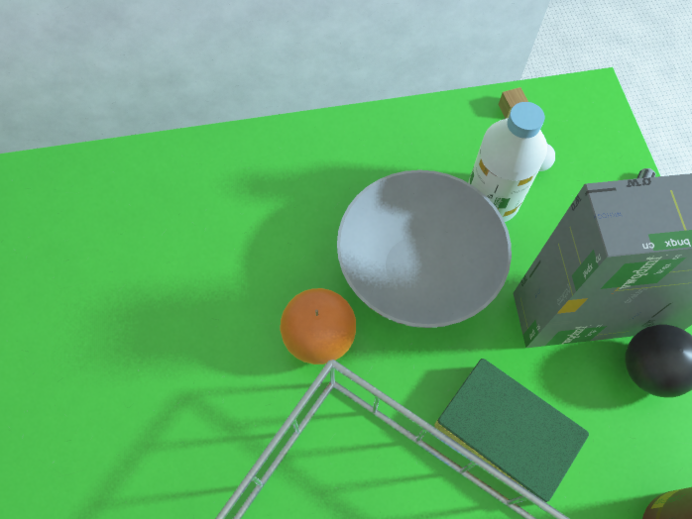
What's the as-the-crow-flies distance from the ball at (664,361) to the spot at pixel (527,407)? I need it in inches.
About 4.9 in.
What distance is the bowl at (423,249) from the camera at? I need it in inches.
About 26.6 in.
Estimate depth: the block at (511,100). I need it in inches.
About 28.8 in.
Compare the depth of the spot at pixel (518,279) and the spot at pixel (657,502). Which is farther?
The spot at pixel (518,279).
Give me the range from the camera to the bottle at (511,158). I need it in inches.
About 23.4 in.
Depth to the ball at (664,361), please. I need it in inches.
About 22.3 in.
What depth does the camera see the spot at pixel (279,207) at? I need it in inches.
About 27.5 in.
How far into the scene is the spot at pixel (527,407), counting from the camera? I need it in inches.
About 22.9 in.
